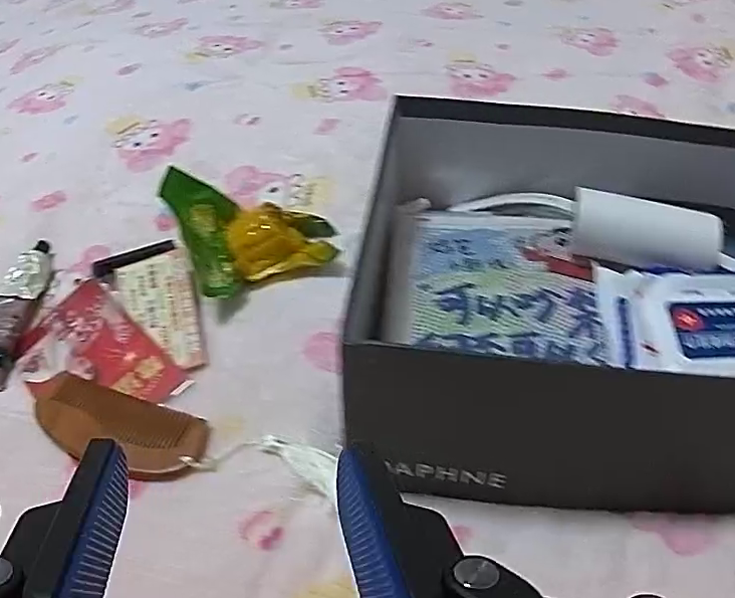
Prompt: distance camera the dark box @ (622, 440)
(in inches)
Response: 10.7 inches

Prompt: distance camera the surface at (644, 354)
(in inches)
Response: 12.0 inches

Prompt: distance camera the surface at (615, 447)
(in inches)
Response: 10.8 inches

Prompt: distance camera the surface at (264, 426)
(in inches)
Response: 13.7 inches

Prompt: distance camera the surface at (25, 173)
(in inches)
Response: 21.2 inches

